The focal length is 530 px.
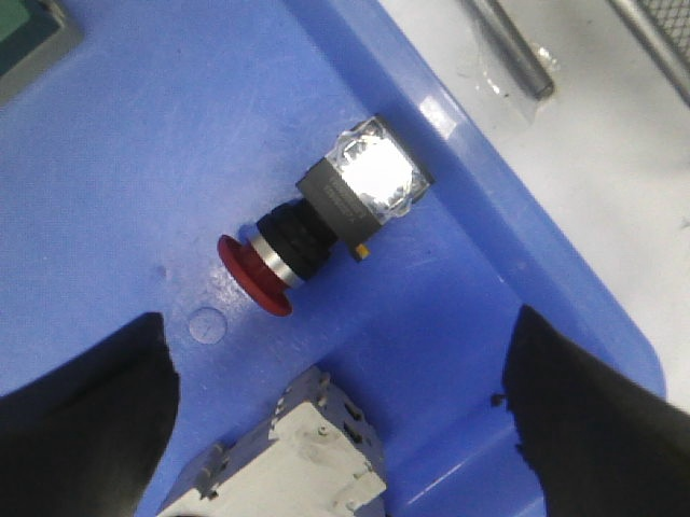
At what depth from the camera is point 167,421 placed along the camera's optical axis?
105 millimetres

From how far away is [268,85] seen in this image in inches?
8.39

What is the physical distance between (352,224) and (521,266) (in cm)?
6.9

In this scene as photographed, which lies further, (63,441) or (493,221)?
(493,221)

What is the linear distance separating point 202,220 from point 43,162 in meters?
0.069

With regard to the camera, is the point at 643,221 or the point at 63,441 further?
the point at 643,221

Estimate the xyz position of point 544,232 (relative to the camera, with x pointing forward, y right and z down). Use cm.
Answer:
(18.7, 7.0, -0.1)

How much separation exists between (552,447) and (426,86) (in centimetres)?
12.7

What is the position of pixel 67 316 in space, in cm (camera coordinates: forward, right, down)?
(22.3, -11.7, 3.4)

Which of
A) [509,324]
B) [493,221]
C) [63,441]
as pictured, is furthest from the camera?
[509,324]

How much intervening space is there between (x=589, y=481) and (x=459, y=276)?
0.135m

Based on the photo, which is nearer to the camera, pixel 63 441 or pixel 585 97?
pixel 63 441

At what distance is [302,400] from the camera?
0.184m

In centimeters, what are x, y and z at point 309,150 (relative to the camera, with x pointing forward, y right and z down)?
(21.4, -1.5, -3.4)

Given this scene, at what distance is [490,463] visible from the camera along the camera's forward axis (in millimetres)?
212

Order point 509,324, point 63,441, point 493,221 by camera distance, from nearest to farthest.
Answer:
1. point 63,441
2. point 493,221
3. point 509,324

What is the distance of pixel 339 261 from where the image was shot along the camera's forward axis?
216 mm

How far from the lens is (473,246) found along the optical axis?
8.44 inches

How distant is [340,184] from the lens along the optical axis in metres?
0.184

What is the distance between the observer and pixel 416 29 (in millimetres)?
212

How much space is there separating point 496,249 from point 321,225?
0.231ft

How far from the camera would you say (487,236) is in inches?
8.08

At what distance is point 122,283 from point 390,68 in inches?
5.46
